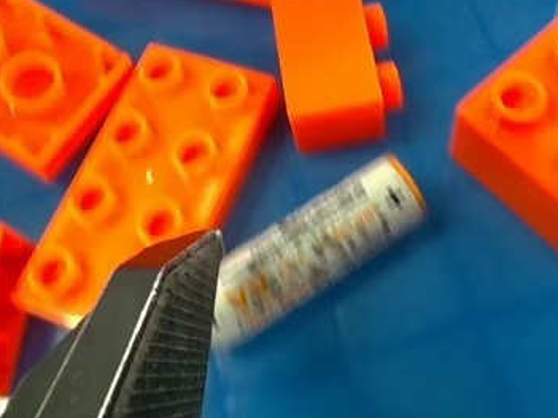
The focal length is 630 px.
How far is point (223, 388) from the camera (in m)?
0.112
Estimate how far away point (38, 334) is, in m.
0.117
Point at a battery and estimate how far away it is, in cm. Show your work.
Pixel: (315, 245)
Opposite edges: (285, 219), (329, 285)
Apparent span = √((329 − 285)² + (285 − 219)²) = 79 px
Physical span ≈ 1.4 cm
Depth = focal length × physical span ÷ apparent span = 630 × 1.4 ÷ 79 = 11.2 cm
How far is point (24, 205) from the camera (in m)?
0.128
